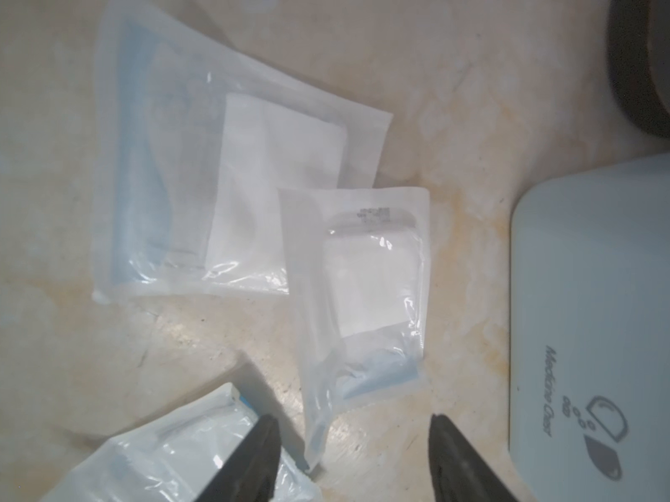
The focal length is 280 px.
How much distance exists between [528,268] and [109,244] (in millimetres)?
211

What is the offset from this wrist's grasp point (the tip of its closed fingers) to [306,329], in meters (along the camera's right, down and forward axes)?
(-0.018, -0.016, 0.054)

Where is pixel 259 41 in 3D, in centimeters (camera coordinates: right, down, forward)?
(-3.1, -8.1, 12.1)

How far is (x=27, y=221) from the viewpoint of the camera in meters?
0.120

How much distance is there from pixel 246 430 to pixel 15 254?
0.126m

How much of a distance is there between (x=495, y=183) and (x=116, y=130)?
7.08 inches

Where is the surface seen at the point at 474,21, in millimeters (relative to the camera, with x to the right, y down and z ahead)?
(65, -100, 133)

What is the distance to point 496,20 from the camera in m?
0.135

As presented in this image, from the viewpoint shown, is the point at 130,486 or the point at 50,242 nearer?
the point at 50,242

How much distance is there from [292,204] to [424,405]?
146 millimetres

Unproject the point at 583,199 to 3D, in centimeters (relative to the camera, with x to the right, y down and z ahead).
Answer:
(11.6, -2.2, 12.7)

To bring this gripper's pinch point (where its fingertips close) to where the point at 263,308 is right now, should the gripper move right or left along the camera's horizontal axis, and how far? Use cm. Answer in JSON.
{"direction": "left", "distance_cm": 4.0}

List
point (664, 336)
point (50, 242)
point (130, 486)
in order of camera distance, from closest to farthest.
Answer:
point (664, 336) < point (50, 242) < point (130, 486)

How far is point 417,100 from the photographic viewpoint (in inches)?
5.39

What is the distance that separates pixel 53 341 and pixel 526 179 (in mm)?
250

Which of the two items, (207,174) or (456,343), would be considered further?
(456,343)

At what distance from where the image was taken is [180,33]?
0.377 feet

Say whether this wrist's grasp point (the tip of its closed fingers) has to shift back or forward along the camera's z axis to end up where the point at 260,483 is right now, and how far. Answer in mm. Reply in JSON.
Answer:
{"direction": "back", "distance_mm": 20}

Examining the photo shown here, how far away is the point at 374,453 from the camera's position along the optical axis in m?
0.178

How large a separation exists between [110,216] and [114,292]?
0.032 meters

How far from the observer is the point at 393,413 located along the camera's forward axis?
6.86 inches

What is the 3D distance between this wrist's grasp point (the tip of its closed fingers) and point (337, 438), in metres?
0.095

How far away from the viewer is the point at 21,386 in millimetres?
133

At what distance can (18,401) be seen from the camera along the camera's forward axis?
5.27 inches

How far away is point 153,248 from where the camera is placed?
0.126 m

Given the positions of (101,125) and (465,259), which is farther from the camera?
(465,259)

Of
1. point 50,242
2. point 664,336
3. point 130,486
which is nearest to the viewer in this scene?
point 664,336
